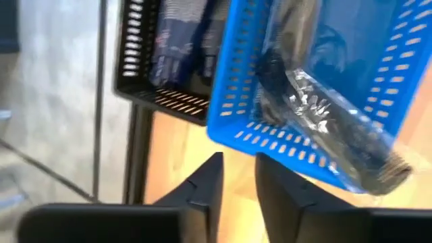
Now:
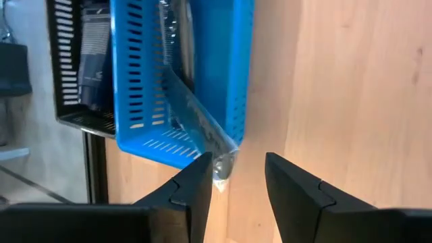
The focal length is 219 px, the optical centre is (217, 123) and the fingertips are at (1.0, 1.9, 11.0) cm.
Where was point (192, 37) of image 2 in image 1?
[315, 18]
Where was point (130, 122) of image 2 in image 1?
[222, 108]
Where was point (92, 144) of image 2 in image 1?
[140, 123]
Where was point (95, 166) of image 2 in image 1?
[141, 149]
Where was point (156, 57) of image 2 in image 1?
[257, 36]
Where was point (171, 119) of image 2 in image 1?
[256, 110]
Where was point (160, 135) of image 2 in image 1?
[246, 127]
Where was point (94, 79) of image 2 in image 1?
[181, 50]
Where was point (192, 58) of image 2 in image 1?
[311, 40]
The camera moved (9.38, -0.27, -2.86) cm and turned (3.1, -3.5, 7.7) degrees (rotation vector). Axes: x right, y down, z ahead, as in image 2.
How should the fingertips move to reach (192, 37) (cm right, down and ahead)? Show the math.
Same point in image 1: (315, 18)
Lens distortion: small
Without the rotation = (315, 18) rotated by (-3.1, 3.5, -7.7) degrees = (314, 17)
Shift in x = 314 - 192 = 122 px
Pixels from centre = 314 - 217 = 97 px
Depth = (focal length × move right - pixels from centre × move ahead) / shift = (219 × 9.38 - 97 × (-2.86)) / 122 = (2054.22 - (-277.42)) / 122 = 2331.64 / 122 = 19.1 cm
Right of the camera ≈ -2.3 cm
Down from the camera ≈ -7.6 cm
Offset = (right, down, depth) - fingertips = (-2.3, -7.6, 19.1) - (1.0, 1.9, 11.0) = (-3.3, -9.5, 8.1) cm
Would the fingertips close on that exact spot? no
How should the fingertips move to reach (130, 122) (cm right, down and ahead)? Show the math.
Same point in image 1: (222, 108)
Lens distortion: small
Without the rotation = (222, 108) rotated by (-3.1, 3.5, -7.7) degrees = (234, 118)
Shift in x = 234 - 130 = 104 px
Pixels from centre = 234 - 217 = 17 px
Depth = (focal length × move right - pixels from centre × move ahead) / shift = (219 × 9.38 - 17 × (-2.86)) / 104 = (2054.22 - (-48.62)) / 104 = 2102.84 / 104 = 20.2 cm
Right of the camera = (x - centre x) × depth / focal length = (130 - 217) × 20.2 / 219 = -8.0 cm
Down from the camera = (y - centre y) × depth / focal length = (122 - 123) × 20.2 / 219 = -0.1 cm
Offset = (right, down, depth) - fingertips = (-8.0, -0.1, 20.2) - (1.0, 1.9, 11.0) = (-9.0, -2.0, 9.2) cm
Would the fingertips close on that exact spot? no
